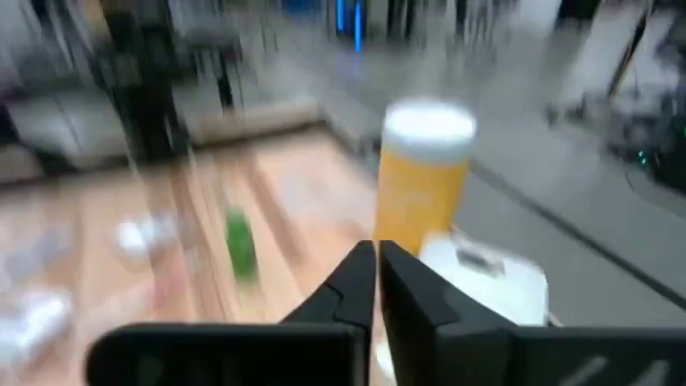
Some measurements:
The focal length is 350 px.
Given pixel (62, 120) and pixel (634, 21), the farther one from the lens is pixel (634, 21).
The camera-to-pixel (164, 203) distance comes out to 592 mm.
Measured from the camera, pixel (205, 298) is 444 mm away.
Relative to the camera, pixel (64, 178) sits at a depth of 637 mm.
